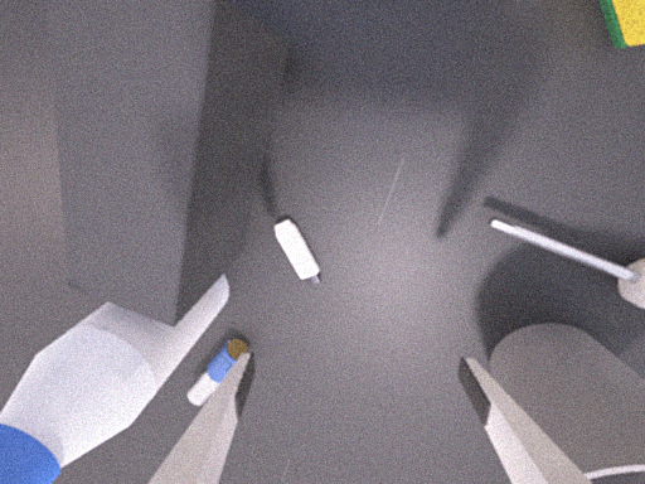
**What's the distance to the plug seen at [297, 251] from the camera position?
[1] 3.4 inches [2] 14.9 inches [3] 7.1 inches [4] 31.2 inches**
3

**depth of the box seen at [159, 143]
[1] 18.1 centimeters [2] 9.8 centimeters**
2

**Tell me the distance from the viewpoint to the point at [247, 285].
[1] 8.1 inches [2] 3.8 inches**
1

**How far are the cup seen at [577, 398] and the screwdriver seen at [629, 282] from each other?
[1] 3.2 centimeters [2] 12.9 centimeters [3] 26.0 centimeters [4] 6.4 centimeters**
4

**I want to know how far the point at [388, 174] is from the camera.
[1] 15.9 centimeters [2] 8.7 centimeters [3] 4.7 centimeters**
1

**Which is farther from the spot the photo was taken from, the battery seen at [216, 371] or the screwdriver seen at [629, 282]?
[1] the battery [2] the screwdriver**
1

